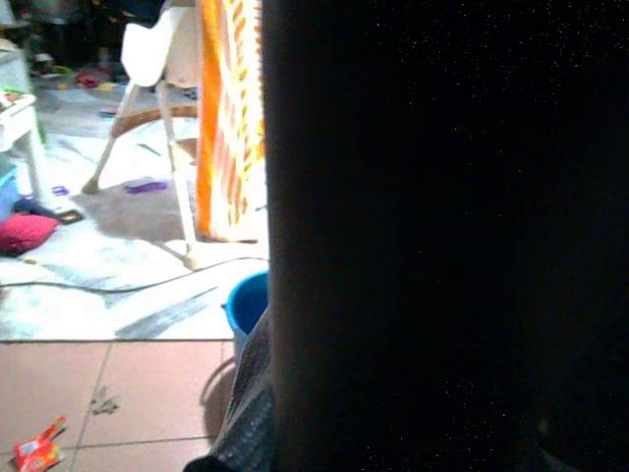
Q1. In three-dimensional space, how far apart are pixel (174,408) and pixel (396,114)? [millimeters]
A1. 1018 mm.

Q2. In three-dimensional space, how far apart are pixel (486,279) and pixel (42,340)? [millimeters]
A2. 1208 mm.

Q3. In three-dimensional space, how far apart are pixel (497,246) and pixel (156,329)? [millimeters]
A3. 1158 mm.

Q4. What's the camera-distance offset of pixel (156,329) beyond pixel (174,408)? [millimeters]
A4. 173 mm.

